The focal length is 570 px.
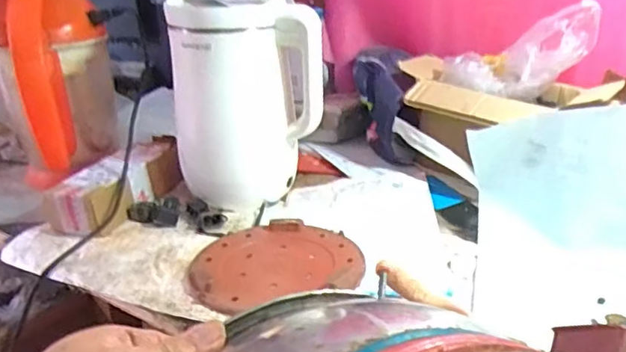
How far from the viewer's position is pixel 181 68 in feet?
2.517

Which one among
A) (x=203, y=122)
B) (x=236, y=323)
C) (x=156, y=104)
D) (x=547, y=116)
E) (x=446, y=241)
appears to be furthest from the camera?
(x=156, y=104)

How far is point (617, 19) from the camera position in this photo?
828 millimetres

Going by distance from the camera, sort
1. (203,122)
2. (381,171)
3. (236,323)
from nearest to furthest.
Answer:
1. (236,323)
2. (203,122)
3. (381,171)

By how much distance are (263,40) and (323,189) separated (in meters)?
0.234

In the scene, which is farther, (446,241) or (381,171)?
(381,171)

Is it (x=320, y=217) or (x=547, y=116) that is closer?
(x=547, y=116)

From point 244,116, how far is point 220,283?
0.847ft

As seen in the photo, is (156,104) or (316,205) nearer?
(316,205)

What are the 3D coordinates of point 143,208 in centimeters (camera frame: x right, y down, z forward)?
(-22.8, 4.5, 78.5)

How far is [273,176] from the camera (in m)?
0.827

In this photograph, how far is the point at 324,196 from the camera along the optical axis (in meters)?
0.829

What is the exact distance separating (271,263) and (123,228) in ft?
0.715

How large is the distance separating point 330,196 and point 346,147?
0.560 feet

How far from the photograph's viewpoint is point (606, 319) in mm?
552

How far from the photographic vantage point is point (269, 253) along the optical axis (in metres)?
0.692

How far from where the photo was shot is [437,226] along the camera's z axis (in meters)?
0.737

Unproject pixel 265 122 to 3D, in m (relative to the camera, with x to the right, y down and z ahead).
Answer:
(-0.065, -0.073, 0.797)

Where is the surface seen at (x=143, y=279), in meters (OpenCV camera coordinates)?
(-0.191, 0.119, 0.653)

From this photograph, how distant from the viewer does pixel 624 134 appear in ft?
1.977

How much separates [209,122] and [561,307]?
1.635ft

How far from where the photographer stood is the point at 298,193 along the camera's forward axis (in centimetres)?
84.4

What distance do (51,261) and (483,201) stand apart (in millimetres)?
528
